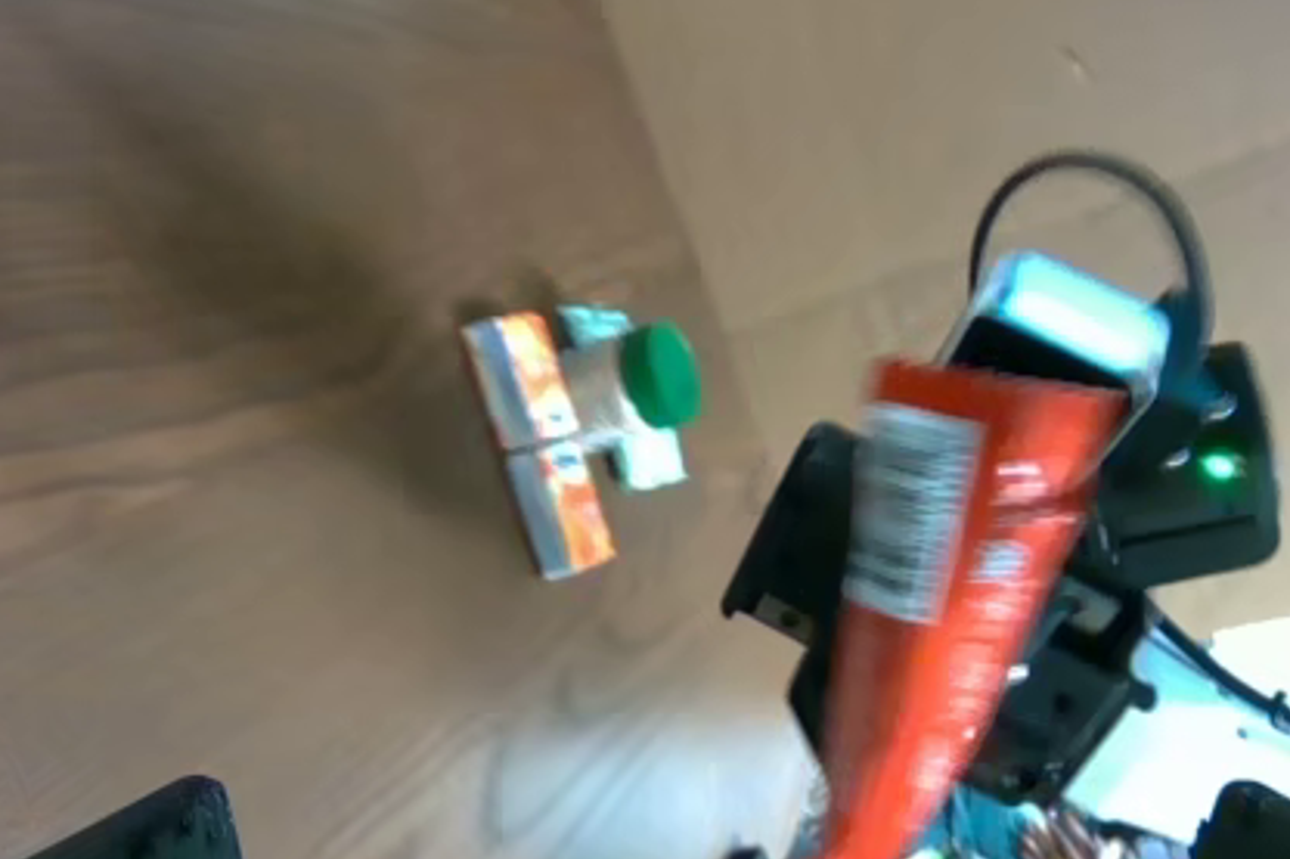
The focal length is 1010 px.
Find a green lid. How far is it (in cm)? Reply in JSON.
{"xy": [655, 355], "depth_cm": 58.4}
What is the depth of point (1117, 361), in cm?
21.0
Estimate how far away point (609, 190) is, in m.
0.817
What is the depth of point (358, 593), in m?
0.453
